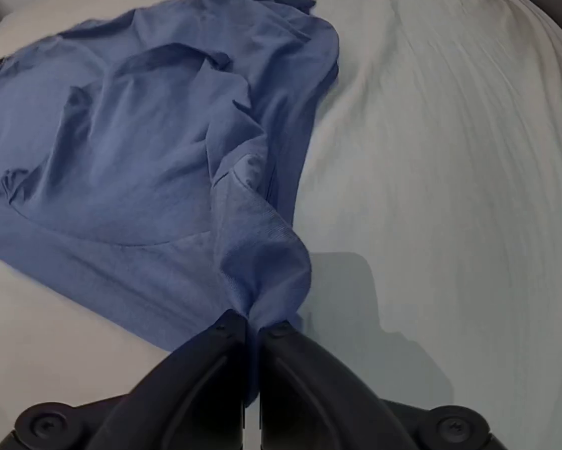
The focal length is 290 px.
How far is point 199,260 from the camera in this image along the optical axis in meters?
0.161

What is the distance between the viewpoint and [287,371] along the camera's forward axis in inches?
3.04

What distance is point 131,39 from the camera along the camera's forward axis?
0.266 meters

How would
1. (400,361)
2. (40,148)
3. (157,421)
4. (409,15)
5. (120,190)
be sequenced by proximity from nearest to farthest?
(157,421) → (400,361) → (120,190) → (40,148) → (409,15)

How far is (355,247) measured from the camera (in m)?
0.167

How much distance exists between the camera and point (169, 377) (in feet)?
0.217

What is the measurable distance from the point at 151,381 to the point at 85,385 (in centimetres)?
12.3

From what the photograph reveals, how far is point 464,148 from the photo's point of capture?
0.196 metres

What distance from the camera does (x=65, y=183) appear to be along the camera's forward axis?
185 mm

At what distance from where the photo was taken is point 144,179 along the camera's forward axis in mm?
181

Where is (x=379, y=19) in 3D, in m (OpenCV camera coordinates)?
(0.133, -0.256, 0.287)

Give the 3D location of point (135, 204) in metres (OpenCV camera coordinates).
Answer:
(-0.098, -0.012, 0.177)

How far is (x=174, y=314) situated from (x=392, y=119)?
0.209 metres

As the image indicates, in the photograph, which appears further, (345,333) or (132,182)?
(132,182)

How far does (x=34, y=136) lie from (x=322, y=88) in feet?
0.972

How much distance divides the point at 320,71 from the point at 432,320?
207mm

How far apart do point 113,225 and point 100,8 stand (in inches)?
21.55

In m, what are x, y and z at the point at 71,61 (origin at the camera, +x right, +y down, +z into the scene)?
(-0.273, -0.208, 0.261)

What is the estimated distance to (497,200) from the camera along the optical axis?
17.5 cm

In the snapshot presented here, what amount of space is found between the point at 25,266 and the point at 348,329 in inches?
9.12

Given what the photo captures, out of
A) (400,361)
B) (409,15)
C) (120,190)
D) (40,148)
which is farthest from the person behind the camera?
(409,15)

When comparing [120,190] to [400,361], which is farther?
[120,190]

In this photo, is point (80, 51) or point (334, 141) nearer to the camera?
point (334, 141)
